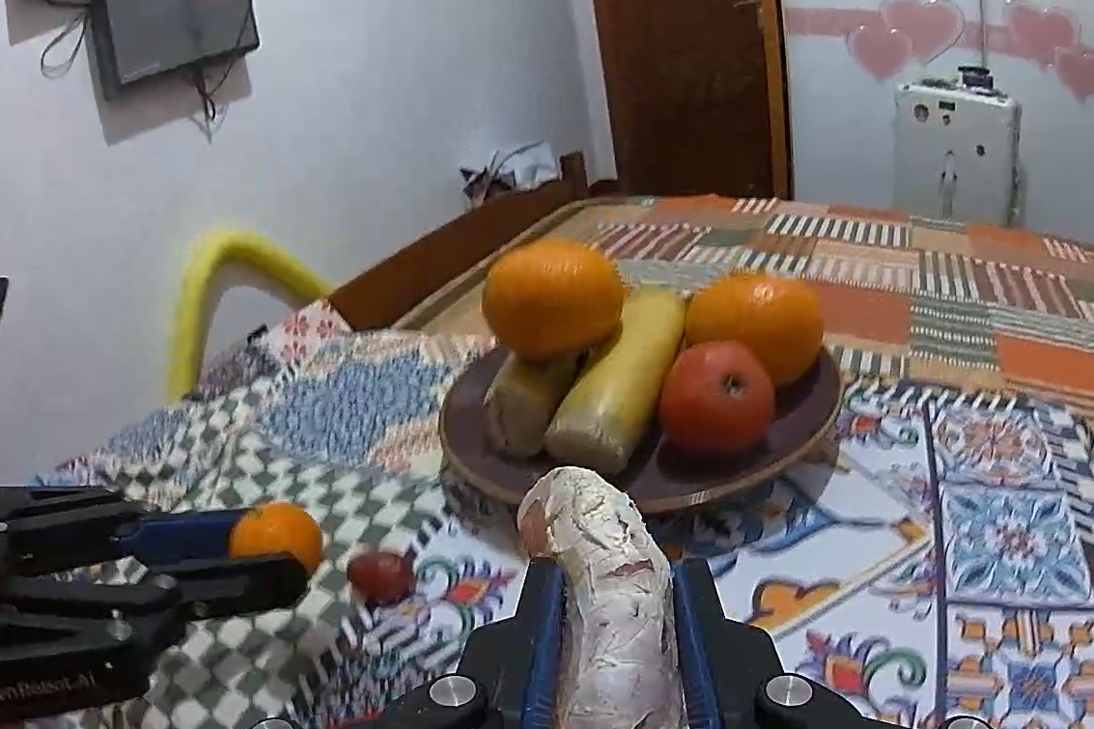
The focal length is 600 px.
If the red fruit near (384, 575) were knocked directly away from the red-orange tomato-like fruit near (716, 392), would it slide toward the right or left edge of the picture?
Left.
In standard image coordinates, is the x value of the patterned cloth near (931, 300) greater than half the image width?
Yes.
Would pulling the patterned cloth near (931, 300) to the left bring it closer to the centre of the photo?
Yes.
